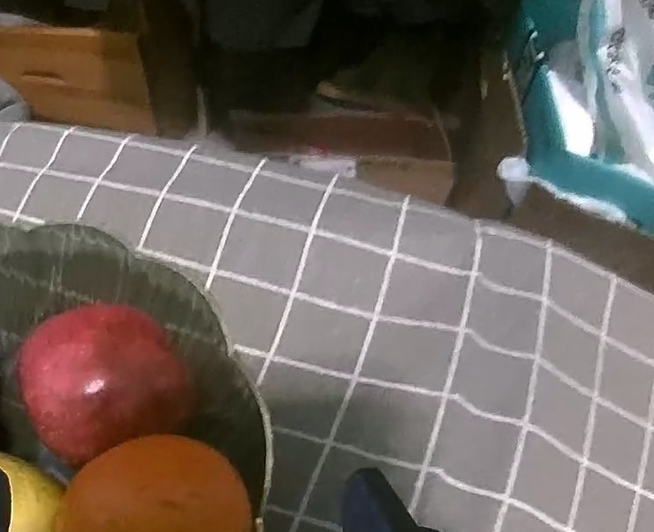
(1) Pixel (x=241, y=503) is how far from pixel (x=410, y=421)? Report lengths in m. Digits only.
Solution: 0.090
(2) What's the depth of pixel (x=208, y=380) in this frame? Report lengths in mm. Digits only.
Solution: 189
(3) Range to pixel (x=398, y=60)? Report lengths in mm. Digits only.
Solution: 785
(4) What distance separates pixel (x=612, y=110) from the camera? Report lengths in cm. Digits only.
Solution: 42.6
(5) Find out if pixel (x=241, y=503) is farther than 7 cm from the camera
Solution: yep
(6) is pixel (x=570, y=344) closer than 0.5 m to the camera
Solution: yep
